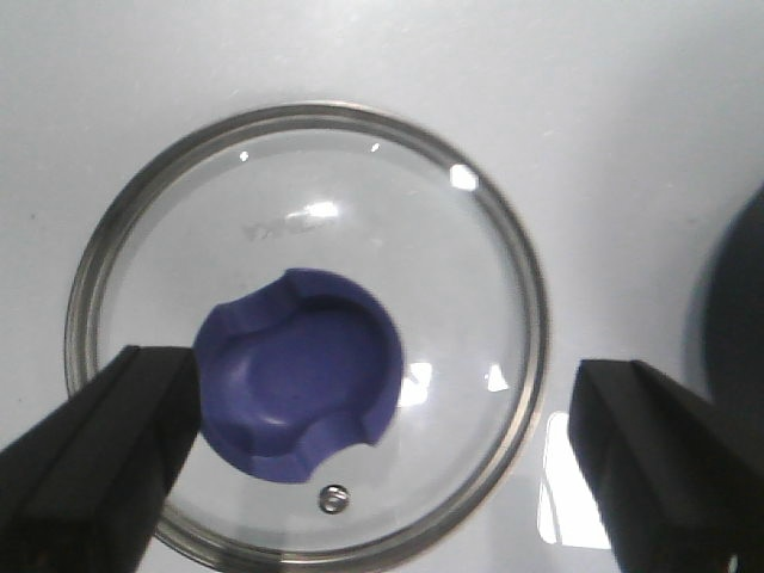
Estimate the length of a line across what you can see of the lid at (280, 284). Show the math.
True size ≈ 17.1 cm
Edges: (190, 136), (435, 538)
Size in pixels = √((435 - 190)² + (538 - 136)²) = 471 px
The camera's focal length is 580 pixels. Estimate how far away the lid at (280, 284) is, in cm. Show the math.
Distance = focal length × true size / size in pixels = 580 × 17.1 / 471 = 21.1 cm
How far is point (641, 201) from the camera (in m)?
0.216
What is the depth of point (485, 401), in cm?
21.9
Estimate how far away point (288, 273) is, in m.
0.160
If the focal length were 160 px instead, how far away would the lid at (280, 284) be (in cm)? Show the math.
Distance = focal length × true size / size in pixels = 160 × 17.1 / 471 = 5.8 cm
